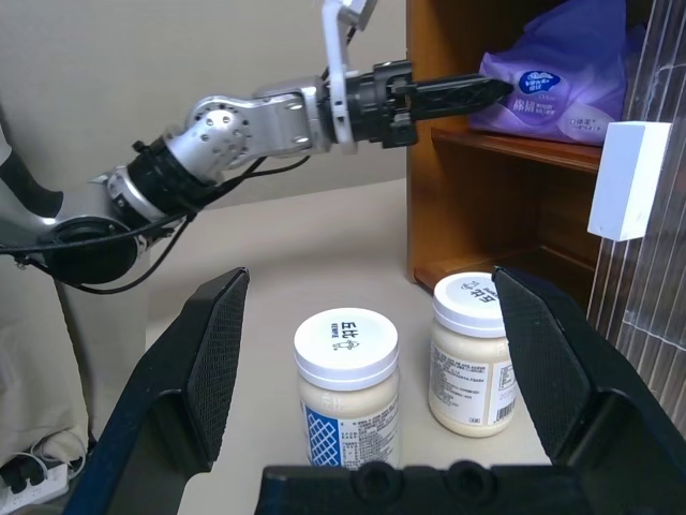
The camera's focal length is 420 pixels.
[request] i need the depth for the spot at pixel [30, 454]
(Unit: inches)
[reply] It's about 38.7 in away.
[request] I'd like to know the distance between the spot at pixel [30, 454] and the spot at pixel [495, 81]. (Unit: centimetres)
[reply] 123.1 cm
